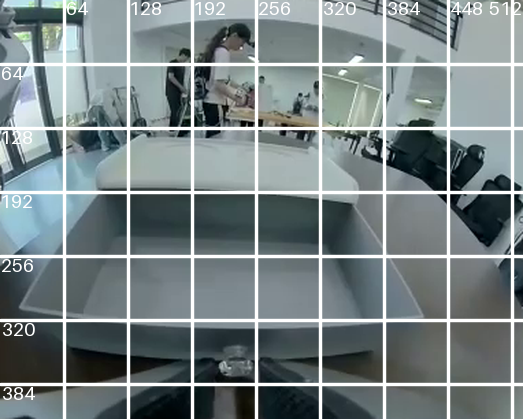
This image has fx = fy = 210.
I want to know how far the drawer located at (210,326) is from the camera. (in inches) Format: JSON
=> {"value_in": 3.8}
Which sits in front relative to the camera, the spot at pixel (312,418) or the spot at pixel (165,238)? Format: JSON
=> {"value": "spot at pixel (312,418)"}
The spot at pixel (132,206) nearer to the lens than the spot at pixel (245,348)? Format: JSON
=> {"value": false}
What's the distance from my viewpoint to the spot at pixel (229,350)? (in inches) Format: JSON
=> {"value_in": 4.0}
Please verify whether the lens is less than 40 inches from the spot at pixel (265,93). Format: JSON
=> {"value": false}
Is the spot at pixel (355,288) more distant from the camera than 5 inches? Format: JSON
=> {"value": true}
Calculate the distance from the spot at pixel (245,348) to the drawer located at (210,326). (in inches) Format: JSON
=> {"value_in": 1.1}
